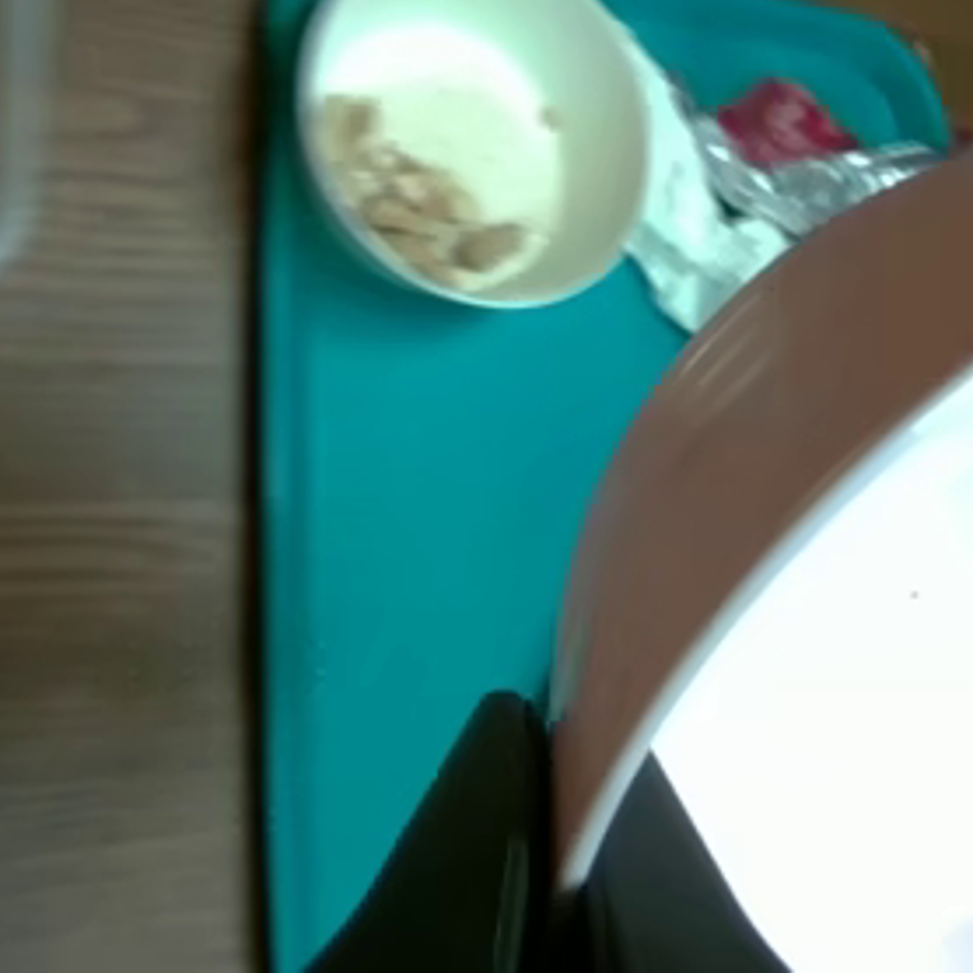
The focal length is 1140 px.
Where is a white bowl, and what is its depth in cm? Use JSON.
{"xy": [453, 8], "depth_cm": 37.9}
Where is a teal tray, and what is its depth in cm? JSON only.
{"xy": [446, 411], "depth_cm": 38.2}
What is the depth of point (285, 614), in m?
0.345
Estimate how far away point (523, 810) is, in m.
0.073
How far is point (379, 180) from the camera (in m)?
0.366
